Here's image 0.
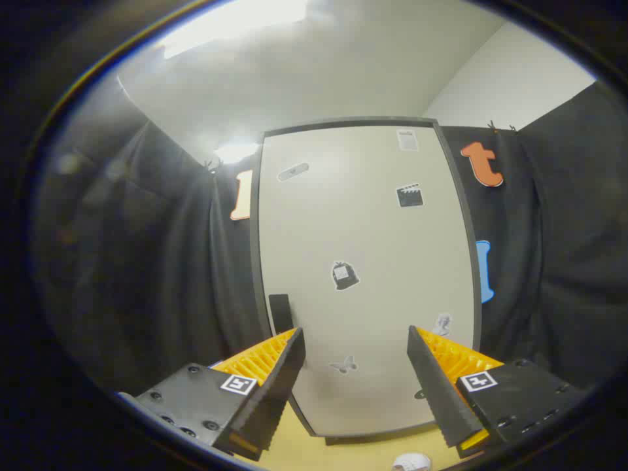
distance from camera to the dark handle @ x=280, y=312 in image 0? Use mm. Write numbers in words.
Two hundred forty-six millimetres
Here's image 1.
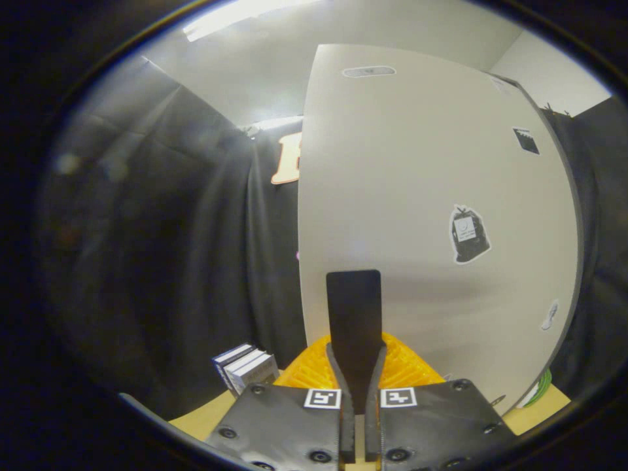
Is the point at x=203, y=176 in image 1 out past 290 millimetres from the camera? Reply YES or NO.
YES
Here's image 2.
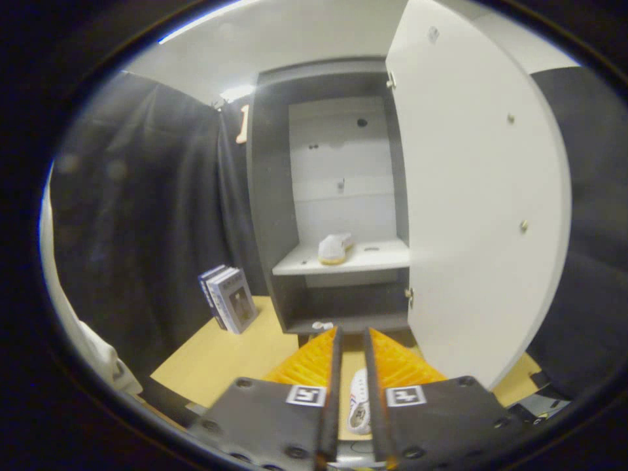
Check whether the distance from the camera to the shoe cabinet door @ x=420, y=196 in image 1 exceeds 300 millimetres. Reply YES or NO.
NO
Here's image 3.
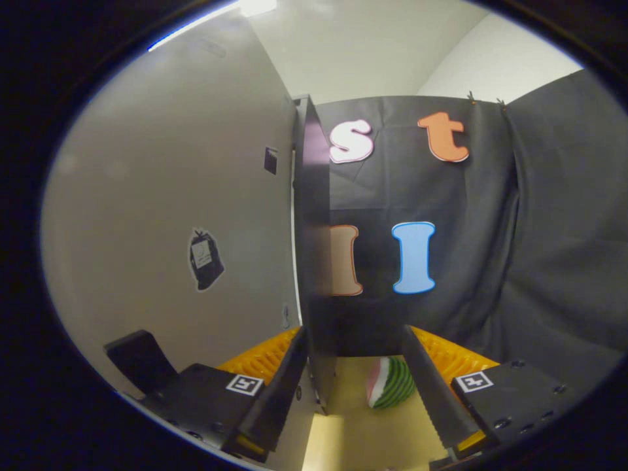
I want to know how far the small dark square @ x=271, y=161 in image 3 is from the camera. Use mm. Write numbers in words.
Two hundred ninety-two millimetres
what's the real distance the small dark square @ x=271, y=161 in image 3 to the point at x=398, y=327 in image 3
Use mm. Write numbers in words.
Eight hundred twenty-three millimetres
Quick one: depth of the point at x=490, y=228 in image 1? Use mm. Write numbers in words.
One hundred thirty-four millimetres
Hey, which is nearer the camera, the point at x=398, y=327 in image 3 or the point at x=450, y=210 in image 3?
The point at x=450, y=210 in image 3
